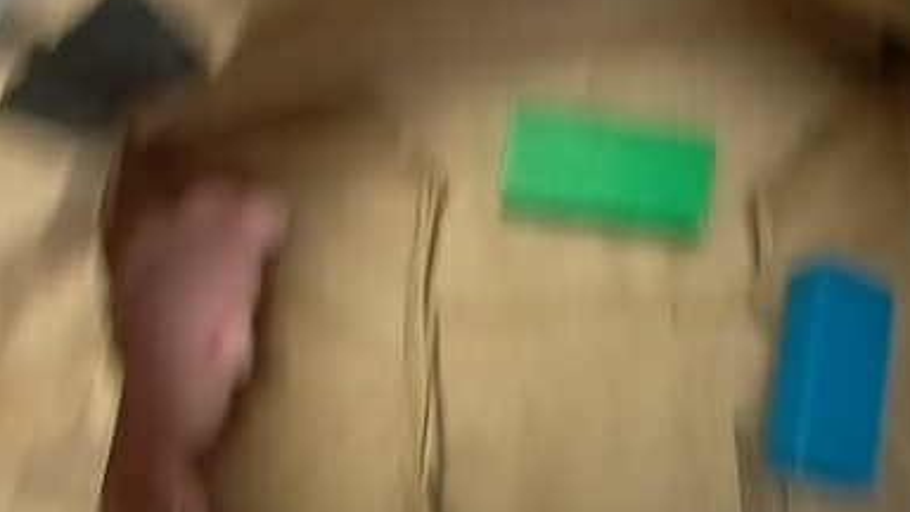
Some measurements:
How long is the green block at (591, 169) please?
(A) 3.5 centimeters
(B) 6.2 centimeters
(C) 18.6 centimeters
(D) 10.7 centimeters
B
Jaw opening for the green block at (591, 169)?
(A) 9.6 centimeters
(B) 3.2 centimeters
(C) 1.8 centimeters
(D) 5.5 centimeters
B
Width across the blue block at (837, 311), please.
(A) 3.1 centimeters
(B) 5.1 centimeters
A
